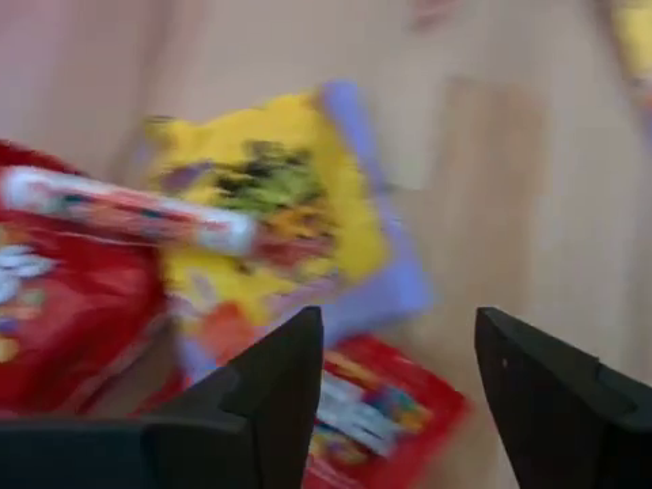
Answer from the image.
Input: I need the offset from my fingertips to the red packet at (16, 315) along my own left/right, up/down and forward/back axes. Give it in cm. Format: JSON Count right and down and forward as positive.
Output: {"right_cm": -9.5, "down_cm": -0.3, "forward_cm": -0.2}
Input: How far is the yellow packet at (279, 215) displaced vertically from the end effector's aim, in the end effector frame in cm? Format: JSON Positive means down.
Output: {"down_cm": -2.0}
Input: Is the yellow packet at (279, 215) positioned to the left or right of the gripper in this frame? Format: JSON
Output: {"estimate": "left"}
